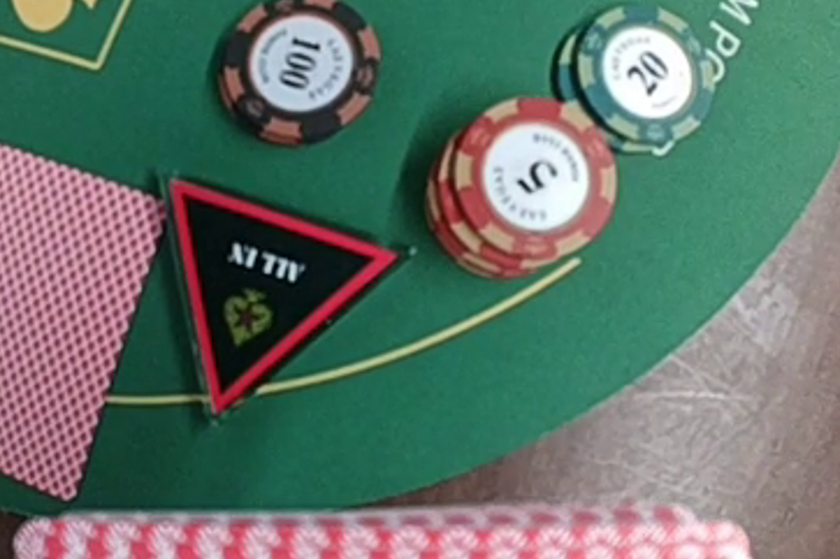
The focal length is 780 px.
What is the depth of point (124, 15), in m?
0.20
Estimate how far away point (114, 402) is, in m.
0.21
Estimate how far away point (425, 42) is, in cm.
19.8
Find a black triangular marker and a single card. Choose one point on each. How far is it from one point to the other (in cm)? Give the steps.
Black triangular marker: at (265, 279), depth ≈ 19.3 cm
Single card: at (31, 314), depth ≈ 20.4 cm
Difference in the image plane ≈ 6.9 cm
Depth difference = 20.4 − 19.3 = 1.1 cm
Straight-line distance = √(difference in the image plane² + depth difference²) = √(6.9² + 1.1²) = 7.0 cm
